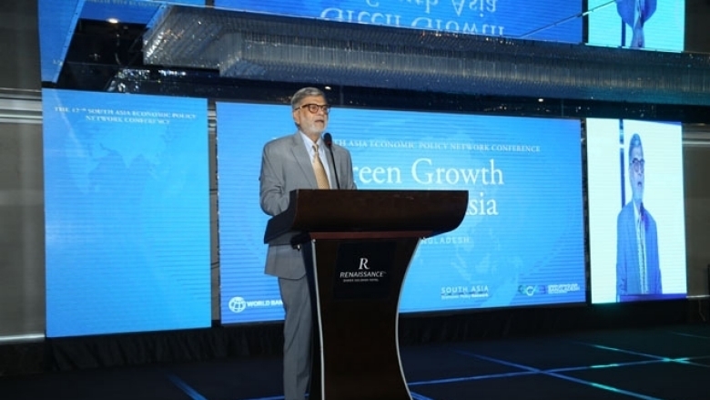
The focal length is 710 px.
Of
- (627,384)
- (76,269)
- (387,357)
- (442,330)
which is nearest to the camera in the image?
(387,357)

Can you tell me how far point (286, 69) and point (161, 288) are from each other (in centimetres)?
169

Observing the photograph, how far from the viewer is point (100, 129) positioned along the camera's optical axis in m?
4.64

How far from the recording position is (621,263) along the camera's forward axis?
6027mm

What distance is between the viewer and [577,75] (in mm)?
5488

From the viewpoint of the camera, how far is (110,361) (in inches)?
183

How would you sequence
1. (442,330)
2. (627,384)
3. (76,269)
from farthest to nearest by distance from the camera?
(442,330) → (76,269) → (627,384)

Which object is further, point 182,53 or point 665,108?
point 665,108

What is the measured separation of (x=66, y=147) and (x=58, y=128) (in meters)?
0.13

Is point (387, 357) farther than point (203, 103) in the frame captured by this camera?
No

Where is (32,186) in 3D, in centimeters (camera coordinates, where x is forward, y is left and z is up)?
(469, 214, 9)

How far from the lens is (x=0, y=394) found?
152 inches

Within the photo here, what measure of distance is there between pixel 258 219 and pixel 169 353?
110 cm

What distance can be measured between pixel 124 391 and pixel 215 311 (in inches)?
45.7

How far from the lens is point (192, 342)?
16.0 feet

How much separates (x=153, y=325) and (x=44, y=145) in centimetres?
137

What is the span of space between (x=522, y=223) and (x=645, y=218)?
1.23m

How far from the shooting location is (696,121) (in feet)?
21.7

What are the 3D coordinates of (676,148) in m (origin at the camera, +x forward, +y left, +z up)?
(6.35, -2.89, 0.47)

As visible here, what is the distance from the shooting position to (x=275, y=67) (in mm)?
4703

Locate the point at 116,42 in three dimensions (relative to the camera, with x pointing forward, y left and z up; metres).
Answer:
(4.79, 1.62, 1.06)

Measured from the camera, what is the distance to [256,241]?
4.99m

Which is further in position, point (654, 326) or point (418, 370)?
point (654, 326)
